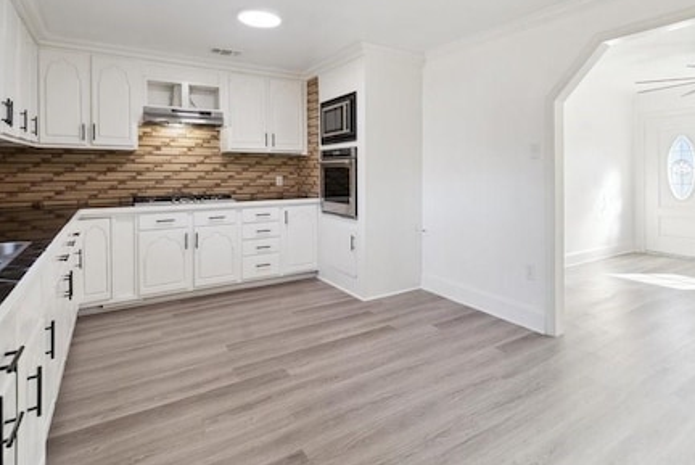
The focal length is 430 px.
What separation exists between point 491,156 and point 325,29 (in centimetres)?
177

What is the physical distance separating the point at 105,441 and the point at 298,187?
376cm

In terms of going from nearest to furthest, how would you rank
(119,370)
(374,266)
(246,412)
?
1. (246,412)
2. (119,370)
3. (374,266)

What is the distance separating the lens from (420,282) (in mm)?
4531

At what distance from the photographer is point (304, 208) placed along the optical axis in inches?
193

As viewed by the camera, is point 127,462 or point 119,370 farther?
point 119,370

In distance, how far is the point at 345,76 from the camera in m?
4.29

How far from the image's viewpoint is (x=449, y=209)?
4.17 m

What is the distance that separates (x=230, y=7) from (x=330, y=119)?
1.66 metres

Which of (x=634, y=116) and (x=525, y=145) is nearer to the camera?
(x=525, y=145)

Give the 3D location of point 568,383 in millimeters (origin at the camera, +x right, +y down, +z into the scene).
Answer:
(1314, 890, 2489)

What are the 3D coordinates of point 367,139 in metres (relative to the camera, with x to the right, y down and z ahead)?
(0.21, -0.90, 4.08)

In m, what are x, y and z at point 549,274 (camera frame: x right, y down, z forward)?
(1.55, 0.32, 3.20)

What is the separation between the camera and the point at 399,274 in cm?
441

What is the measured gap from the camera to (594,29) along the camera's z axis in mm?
2785

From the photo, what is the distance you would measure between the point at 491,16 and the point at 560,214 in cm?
162

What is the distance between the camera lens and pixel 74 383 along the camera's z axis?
267 cm

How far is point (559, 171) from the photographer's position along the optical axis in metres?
3.13

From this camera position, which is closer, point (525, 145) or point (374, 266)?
point (525, 145)

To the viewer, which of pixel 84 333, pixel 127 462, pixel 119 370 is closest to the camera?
pixel 127 462

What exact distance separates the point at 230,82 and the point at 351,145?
5.05ft

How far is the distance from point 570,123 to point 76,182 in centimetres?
574

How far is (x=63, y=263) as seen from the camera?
2626mm
